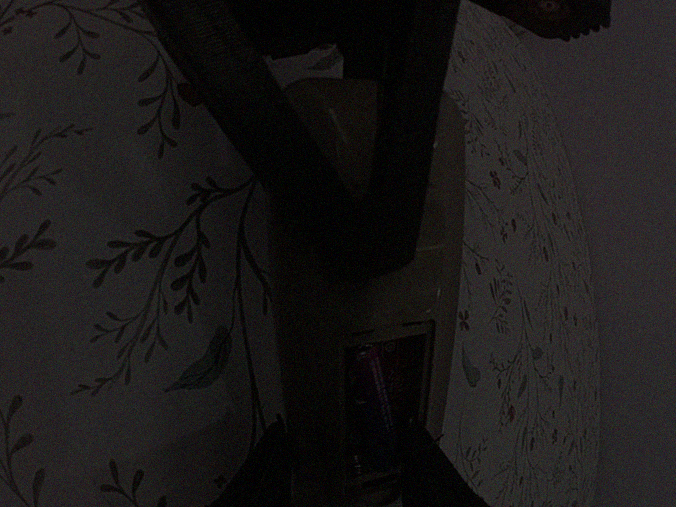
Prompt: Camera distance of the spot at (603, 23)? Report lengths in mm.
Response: about 82 millimetres

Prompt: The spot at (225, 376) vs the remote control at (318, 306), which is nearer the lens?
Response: the remote control at (318, 306)

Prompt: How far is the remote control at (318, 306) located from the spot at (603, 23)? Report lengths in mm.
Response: about 129 millimetres

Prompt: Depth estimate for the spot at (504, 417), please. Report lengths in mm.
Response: about 201 millimetres

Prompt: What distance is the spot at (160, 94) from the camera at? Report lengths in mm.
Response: about 106 millimetres

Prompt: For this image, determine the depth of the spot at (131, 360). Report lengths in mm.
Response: about 86 millimetres

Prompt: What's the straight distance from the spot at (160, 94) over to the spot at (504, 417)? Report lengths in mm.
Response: about 254 millimetres

